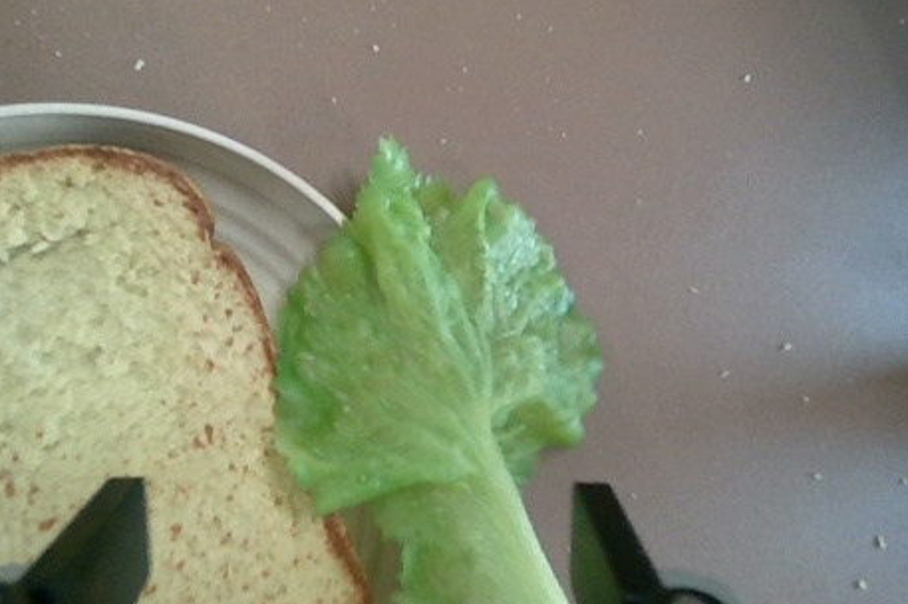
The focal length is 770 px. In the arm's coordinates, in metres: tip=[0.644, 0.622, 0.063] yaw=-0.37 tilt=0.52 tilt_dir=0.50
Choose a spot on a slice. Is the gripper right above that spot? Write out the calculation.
Slice: pixel (28, 328)
Spot straight below the gripper: (320, 492)
Error right in the image ≈ -0.073 m
Error up in the image ≈ 0.040 m
Image right, in the arm's axes = (cos(yaw), sin(yaw)) = (cos(-0.37), sin(-0.37)) = (0.932, -0.362)
Image up, in the arm's axes = (-sin(yaw), cos(yaw)) = (0.362, 0.932)
Move = error right * image right + error up * image up = -0.073 * (0.932, -0.362) + 0.040 * (0.362, 0.932) = (-0.054, 0.064) m
New position = tip + move = (0.644, 0.622) + (-0.054, 0.064) = (0.590, 0.686) m
Distance to move = sqrt((-0.054)^2 + 0.064^2) = 0.084 m
Lined up (within 0.02 m)? 0.084 >= 0.02, so no
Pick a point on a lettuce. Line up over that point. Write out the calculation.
Lettuce: pixel (440, 358)
Spot straight below the gripper: (320, 492)
Error right in the image ≈ 0.031 m
Error up in the image ≈ 0.034 m
Image right, in the arm's axes = (cos(yaw), sin(yaw)) = (cos(-0.37), sin(-0.37)) = (0.932, -0.362)
Image up, in the arm's axes = (-sin(yaw), cos(yaw)) = (0.362, 0.932)
Move = error right * image right + error up * image up = 0.031 * (0.932, -0.362) + 0.034 * (0.362, 0.932) = (0.041, 0.020) m
New position = tip + move = (0.644, 0.622) + (0.041, 0.020) = (0.685, 0.642) m
Distance to move = sqrt(0.041^2 + 0.020^2) = 0.046 m
Lined up already (within 0.02 m)? 0.046 >= 0.02, so no
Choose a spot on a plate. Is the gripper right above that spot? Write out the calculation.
Plate: pixel (277, 221)
Spot straight below the gripper: (320, 492)
Error right in the image ≈ -0.013 m
Error up in the image ≈ 0.074 m
Image right, in the arm's axes = (cos(yaw), sin(yaw)) = (cos(-0.37), sin(-0.37)) = (0.932, -0.362)
Image up, in the arm's axes = (-sin(yaw), cos(yaw)) = (0.362, 0.932)
Move = error right * image right + error up * image up = -0.013 * (0.932, -0.362) + 0.074 * (0.362, 0.932) = (0.015, 0.074) m
New position = tip + move = (0.644, 0.622) + (0.015, 0.074) = (0.659, 0.696) m
Distance to move = sqrt(0.015^2 + 0.074^2) = 0.076 m
Lined up (within 0.02 m)? 0.076 >= 0.02, so no
